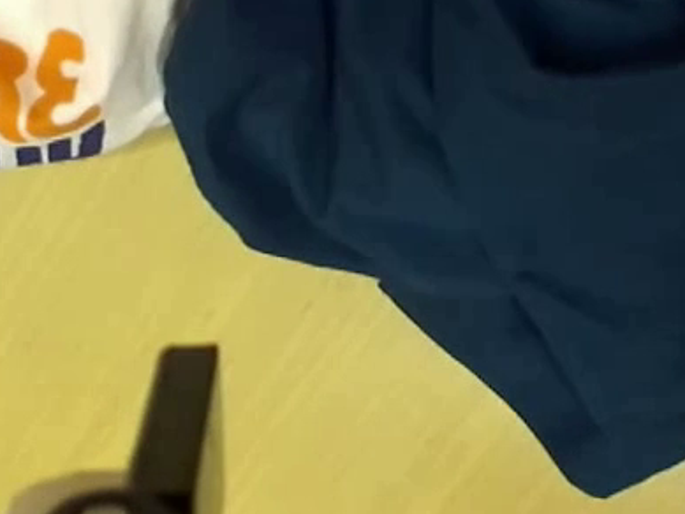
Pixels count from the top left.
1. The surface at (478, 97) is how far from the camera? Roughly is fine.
Somewhere near 36 centimetres.
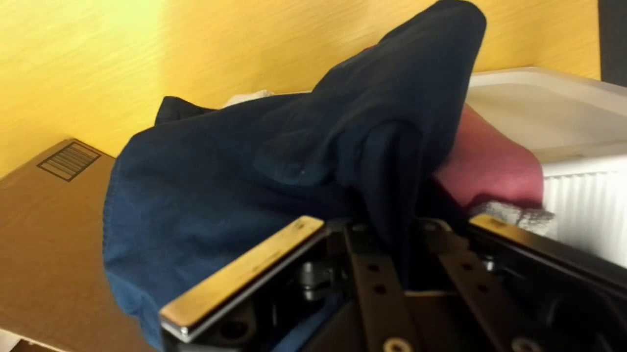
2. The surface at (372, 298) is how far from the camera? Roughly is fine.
Somewhere near 9 centimetres.
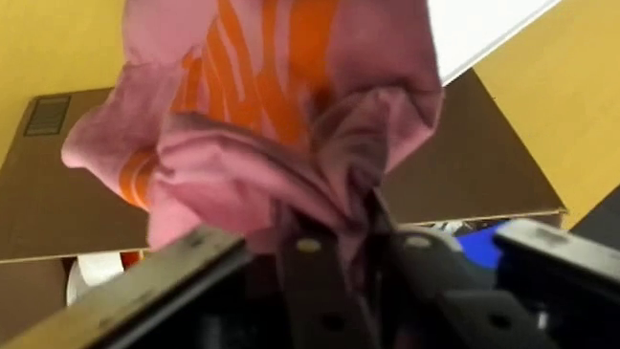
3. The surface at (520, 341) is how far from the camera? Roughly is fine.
Somewhere near 10 centimetres.
